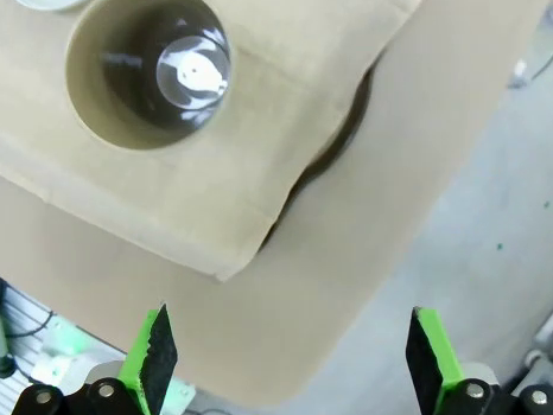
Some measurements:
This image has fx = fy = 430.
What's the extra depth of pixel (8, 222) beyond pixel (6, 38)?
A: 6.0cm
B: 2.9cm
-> A
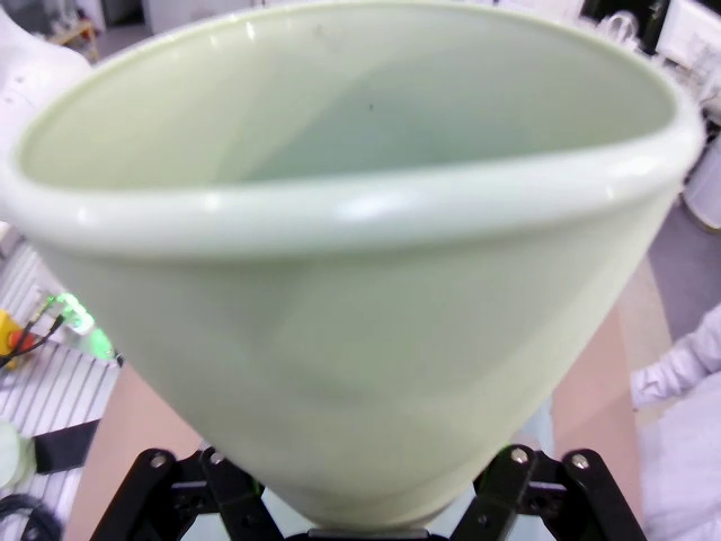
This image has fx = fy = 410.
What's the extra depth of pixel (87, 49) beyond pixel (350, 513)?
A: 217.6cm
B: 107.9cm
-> A
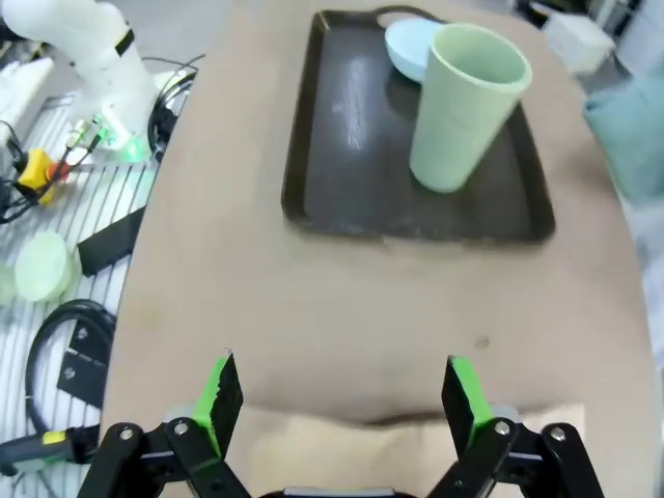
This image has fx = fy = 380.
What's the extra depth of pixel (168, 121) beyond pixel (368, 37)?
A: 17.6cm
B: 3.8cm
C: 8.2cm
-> C
